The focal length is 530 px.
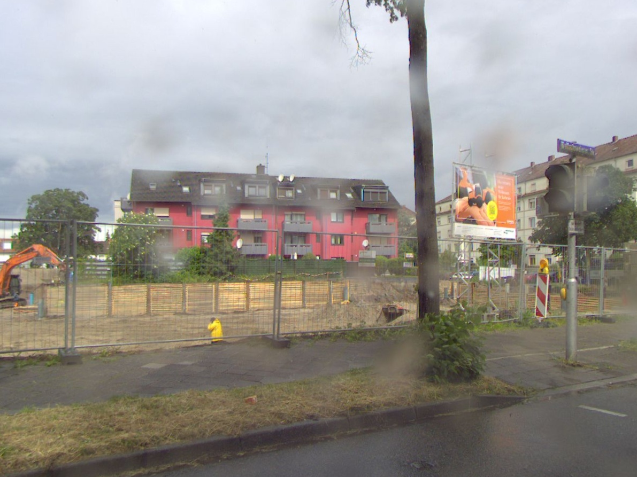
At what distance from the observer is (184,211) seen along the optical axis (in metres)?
61.6

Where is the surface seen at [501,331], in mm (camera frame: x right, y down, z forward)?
(3854, 1907, 11377)

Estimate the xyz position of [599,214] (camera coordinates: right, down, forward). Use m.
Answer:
(23.68, -1.86, 46.54)

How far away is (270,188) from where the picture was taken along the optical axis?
6606 cm

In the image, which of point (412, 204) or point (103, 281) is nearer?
point (412, 204)

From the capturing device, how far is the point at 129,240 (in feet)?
138

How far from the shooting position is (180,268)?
46946 millimetres

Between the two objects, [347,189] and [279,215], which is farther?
[347,189]

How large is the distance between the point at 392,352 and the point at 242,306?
40.8m

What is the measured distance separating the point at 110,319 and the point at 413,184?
102 feet

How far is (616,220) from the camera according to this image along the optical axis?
43.4m

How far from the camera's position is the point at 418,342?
6644 mm

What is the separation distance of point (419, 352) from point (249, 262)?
46.0 meters

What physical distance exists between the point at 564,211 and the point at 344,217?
2312 inches

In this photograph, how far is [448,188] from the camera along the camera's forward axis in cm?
1552

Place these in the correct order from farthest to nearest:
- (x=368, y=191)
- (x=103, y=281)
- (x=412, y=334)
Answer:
(x=368, y=191) > (x=103, y=281) > (x=412, y=334)

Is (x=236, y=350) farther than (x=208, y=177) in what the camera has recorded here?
No

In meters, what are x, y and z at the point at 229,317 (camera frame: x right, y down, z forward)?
(-6.26, 5.30, 36.19)

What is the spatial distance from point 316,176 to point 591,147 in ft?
210

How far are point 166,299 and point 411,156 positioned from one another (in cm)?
3886

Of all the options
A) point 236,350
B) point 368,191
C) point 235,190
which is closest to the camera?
point 236,350

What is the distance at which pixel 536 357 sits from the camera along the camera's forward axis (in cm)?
842

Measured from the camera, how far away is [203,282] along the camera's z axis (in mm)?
44697
